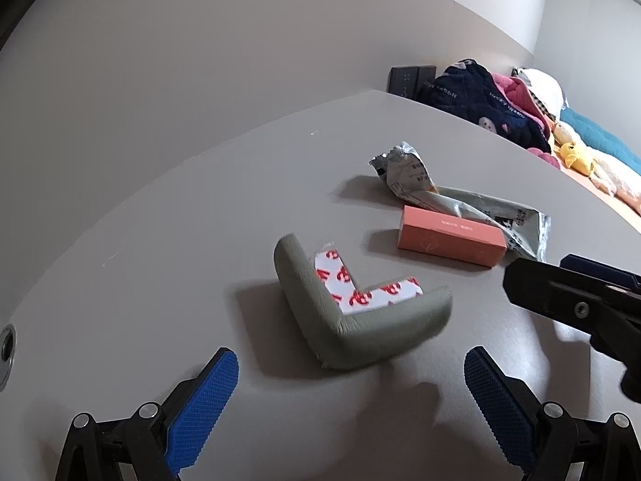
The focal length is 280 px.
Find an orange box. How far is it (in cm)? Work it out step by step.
Pixel: (430, 232)
Endpoints: (448, 258), (457, 217)
Span in the image = √((457 − 448)² + (258 − 217)²) = 42 px
Real span ≈ 2.5 cm
Depth = focal length × real span ÷ span in the image = 280 × 2.5 ÷ 42 = 16.7 cm
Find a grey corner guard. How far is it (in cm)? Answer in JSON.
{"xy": [354, 341], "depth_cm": 9.9}
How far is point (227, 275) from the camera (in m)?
0.148
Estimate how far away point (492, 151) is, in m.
0.275
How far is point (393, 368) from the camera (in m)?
0.124
